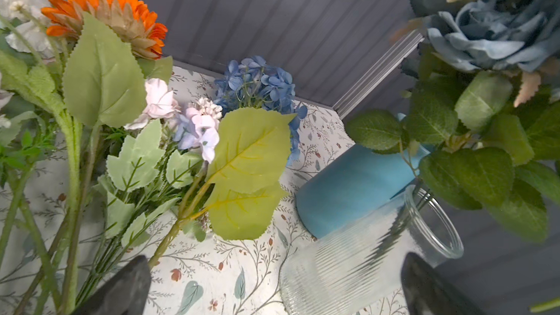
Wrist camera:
Input: Is pulling the blue cylinder vase to the left in the photo a way to move it away from the orange daisy-like bloom?
a: no
b: yes
Output: a: no
Input: A horizontal scan of the image sees the blue cylinder vase before the orange daisy-like bloom. At which edge, right or left, does the scan finish?
a: right
b: left
Output: b: left
